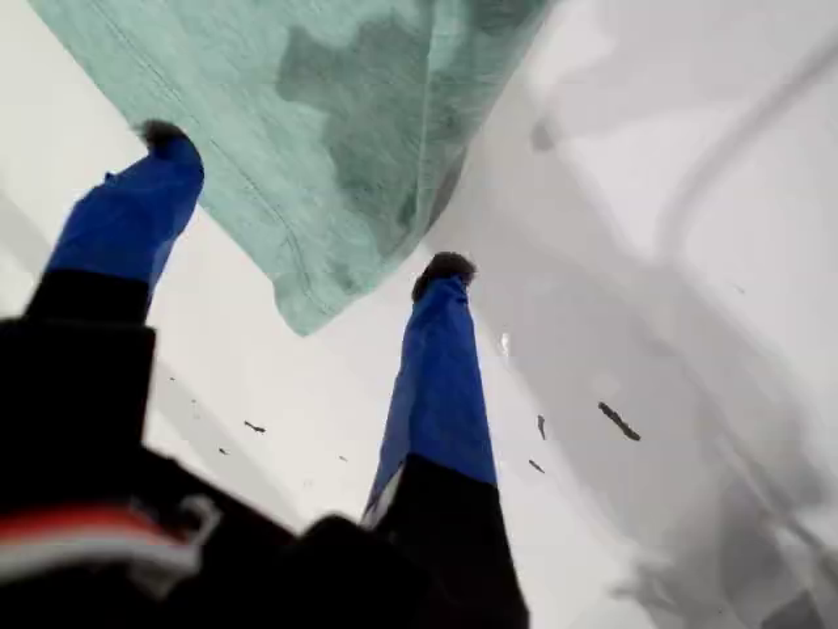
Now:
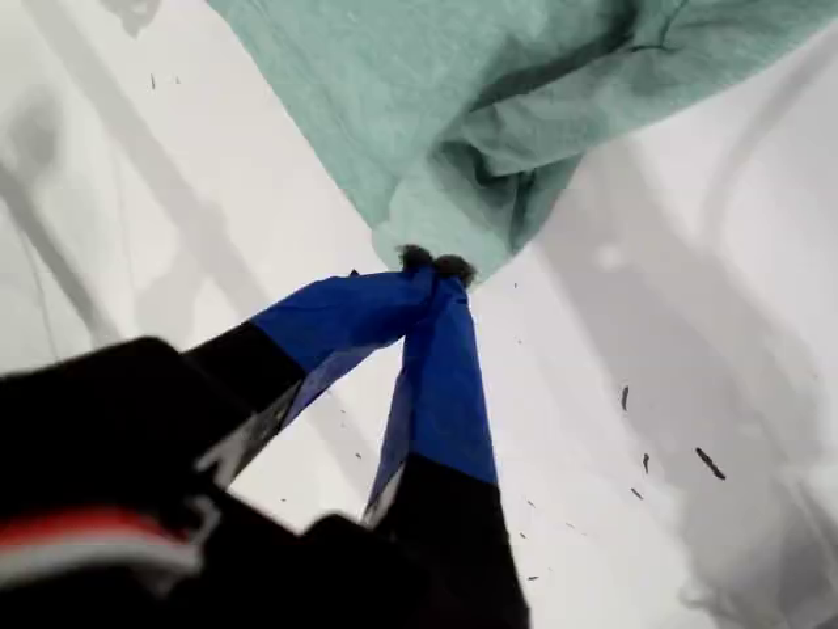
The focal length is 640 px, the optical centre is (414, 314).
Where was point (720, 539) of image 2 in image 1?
[642, 514]
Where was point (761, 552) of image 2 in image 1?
[694, 528]
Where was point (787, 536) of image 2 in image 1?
[724, 507]
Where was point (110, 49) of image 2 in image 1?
out of view
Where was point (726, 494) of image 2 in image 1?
[642, 460]
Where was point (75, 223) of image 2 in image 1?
out of view
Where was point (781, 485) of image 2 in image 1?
[709, 444]
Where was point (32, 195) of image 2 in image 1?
out of view
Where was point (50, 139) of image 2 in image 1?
out of view
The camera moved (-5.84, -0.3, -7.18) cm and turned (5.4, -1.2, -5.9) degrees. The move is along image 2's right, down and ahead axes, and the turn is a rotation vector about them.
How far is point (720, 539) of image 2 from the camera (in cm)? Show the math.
Same point in image 1: (642, 514)
Lens distortion: small
Corrected for the turn = (642, 514) rotated by (-5.4, 1.2, 5.9) degrees = (640, 609)
Parallax in x = 640 - 720 = -80 px
Pixels from centre = 640 - 414 = 226 px
Depth = (focal length * move right - pixels from centre * move ahead) / parallax = (640 * (-5.84) - 226 * (-7.18)) / (-80) = (-3737.6 - (-1622.68)) / (-80) = -2114.92 / (-80) = 26.4 cm
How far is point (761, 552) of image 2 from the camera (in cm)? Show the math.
Same point in image 1: (694, 528)
Lens distortion: small
Corrected for the turn = (694, 528) rotated by (-5.4, 1.2, 5.9) degrees = (694, 630)
Parallax in y = 630 - 552 = 78 px
Pixels from centre = 630 - 314 = 316 px
Depth = (focal length * move down - pixels from centre * move ahead) / parallax = (640 * (-0.3) - 316 * (-7.18)) / 78 = (-192 - (-2268.88)) / 78 = 2076.88 / 78 = 26.6 cm
